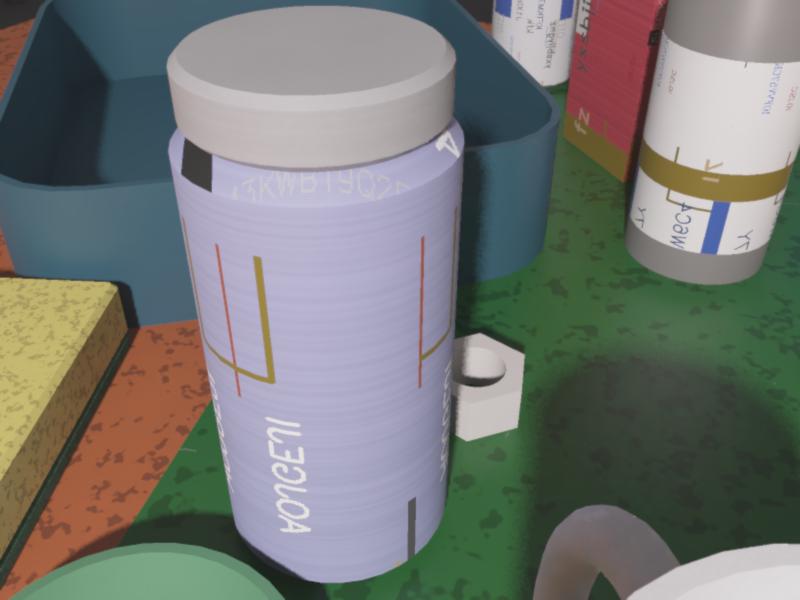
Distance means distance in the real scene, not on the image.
### Now find how far the point at (543,50) is from the point at (77,406).
14.0in

### how far between the jar at (324,274) and the point at (614,223)
10.0in

### Is the nut at (488,402) further away from the camera than the jar at (324,274)?
yes

### I'm wondering how far the nut at (488,402) is from the point at (98,179).
10.0in

